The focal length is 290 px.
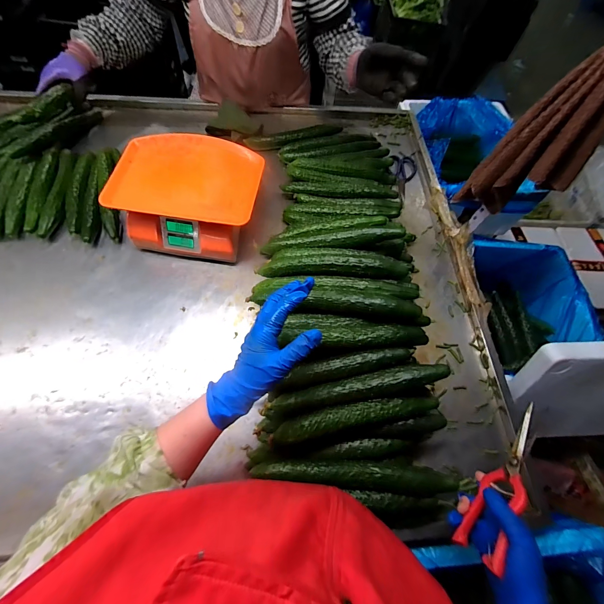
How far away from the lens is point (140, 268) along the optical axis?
0.654 metres

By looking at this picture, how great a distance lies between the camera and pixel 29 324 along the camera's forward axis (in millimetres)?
574

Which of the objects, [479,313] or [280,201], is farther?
[280,201]

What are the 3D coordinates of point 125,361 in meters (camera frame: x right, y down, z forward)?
(-0.341, 0.115, 0.553)

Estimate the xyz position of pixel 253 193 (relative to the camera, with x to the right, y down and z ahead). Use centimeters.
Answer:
(-10.1, -22.7, 60.0)

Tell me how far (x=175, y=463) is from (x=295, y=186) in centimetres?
62.8

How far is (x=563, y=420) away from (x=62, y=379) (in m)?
1.133

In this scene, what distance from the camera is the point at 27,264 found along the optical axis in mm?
633

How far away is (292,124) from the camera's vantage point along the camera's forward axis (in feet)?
2.883

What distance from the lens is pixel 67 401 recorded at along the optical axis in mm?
525

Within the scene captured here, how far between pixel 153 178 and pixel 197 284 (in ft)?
0.778

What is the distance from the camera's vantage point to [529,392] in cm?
61.2

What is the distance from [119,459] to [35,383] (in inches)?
14.85

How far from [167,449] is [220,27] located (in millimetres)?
881

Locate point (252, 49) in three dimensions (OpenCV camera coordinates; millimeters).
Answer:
(-121, -617, 701)

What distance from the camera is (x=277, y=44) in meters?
0.696

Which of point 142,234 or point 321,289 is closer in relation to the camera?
point 321,289

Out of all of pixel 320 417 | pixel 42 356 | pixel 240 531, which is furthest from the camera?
pixel 42 356

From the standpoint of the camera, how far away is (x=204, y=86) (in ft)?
2.830

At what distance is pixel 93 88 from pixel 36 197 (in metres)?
1.396

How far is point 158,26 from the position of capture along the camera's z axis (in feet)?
2.477

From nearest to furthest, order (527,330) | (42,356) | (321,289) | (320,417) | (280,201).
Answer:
(320,417) → (321,289) → (42,356) → (280,201) → (527,330)

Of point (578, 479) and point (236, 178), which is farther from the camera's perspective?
point (578, 479)
